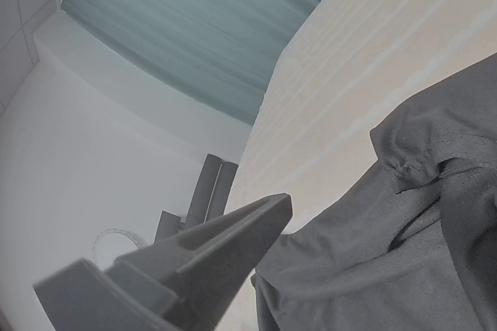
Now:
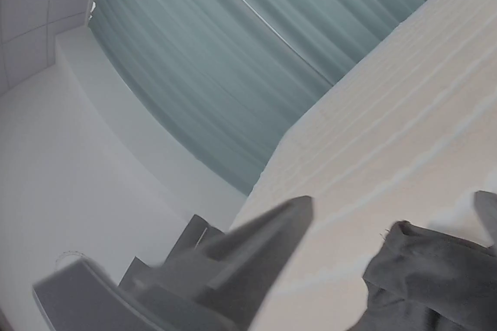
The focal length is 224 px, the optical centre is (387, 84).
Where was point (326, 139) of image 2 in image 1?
[325, 41]
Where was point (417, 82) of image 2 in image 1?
out of view
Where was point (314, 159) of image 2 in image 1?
[317, 60]
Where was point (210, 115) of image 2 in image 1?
[203, 56]
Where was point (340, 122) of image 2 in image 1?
[336, 24]
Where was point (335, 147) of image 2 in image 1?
[335, 44]
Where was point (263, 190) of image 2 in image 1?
[271, 105]
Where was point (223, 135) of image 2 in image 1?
[220, 72]
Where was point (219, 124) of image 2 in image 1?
[214, 62]
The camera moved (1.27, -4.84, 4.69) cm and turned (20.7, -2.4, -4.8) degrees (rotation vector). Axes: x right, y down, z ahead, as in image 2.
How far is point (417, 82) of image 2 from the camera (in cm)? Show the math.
Same point in image 1: out of view, so can't triangulate
Depth by eye ~ 38.1 cm
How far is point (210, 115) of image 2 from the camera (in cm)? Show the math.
Same point in image 1: (203, 56)
Lens distortion: too large to triangulate
Depth by eye ~ 157.8 cm
